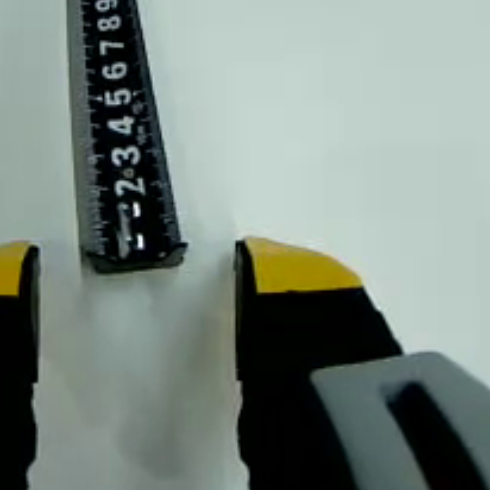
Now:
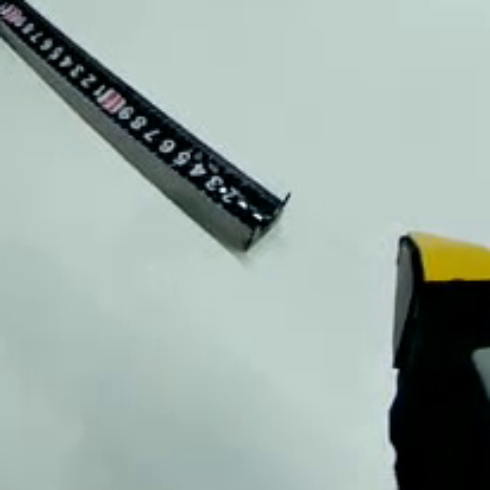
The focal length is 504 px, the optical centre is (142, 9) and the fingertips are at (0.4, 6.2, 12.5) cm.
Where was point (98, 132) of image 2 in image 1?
[66, 16]
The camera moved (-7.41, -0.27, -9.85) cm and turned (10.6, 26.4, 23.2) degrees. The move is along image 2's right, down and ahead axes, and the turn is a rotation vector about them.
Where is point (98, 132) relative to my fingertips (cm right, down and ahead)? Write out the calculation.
Same point in image 1: (66, 16)
Lens distortion: small
With the camera's turn undone = (66, 16) rotated by (-10.6, -26.4, -23.2) degrees = (-176, 212)
Parallax in x = -176 - 98 = -274 px
Pixels from centre = -176 - 142 = -318 px
Depth = (focal length × move right - pixels from centre × move ahead) / parallax = (504 × (-7.41) - (-318) × (-9.85)) / (-274) = (-3734.64 - 3132.3) / (-274) = -6866.94 / (-274) = 25.1 cm
Right of the camera = (x - centre x) × depth / focal length = (98 - 142) × 25.1 / 504 = -2.2 cm
Down from the camera = (y - centre y) × depth / focal length = (132 - 9) × 25.1 / 504 = 6.1 cm
From the fingertips = (right, down, depth) - fingertips = (-2.2, 6.1, 25.1) - (0.4, 6.2, 12.5) = (-2.6, -0.1, 12.6) cm
Would closing now pinch that exact spot? no
